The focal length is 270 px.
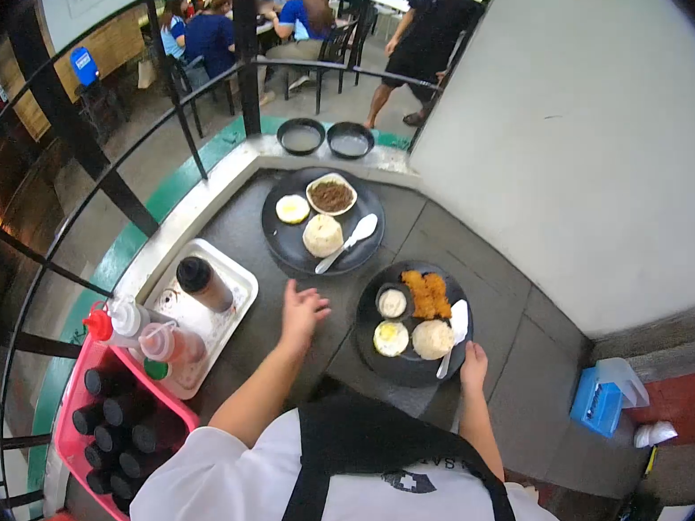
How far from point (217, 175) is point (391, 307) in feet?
1.599

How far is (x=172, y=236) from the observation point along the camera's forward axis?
0.491 m

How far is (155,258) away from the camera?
0.466 metres

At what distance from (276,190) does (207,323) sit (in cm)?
33.4

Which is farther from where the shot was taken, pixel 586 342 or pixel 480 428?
pixel 586 342

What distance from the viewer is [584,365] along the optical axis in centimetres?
58.4

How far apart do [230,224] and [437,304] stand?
49.7cm

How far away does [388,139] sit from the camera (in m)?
0.708

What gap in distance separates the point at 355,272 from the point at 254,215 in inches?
10.22

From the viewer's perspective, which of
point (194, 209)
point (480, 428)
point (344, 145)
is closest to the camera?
point (480, 428)

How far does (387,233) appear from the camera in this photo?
24.67 inches

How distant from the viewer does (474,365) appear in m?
0.498

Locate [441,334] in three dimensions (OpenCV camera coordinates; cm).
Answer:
(18.6, 14.6, 50.5)

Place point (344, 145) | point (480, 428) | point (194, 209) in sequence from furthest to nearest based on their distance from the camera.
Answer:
point (344, 145)
point (194, 209)
point (480, 428)

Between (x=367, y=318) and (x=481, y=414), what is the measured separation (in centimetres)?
31.0

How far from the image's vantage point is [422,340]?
51.6 cm

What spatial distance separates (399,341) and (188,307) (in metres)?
0.446

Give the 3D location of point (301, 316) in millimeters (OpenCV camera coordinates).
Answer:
(-76, 93, 445)

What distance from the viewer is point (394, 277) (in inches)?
22.71

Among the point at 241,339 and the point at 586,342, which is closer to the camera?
the point at 241,339

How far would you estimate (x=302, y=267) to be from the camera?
22.21 inches

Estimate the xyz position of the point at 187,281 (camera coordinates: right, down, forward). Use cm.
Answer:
(-23.2, 2.9, 34.7)

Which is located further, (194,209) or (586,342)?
(586,342)
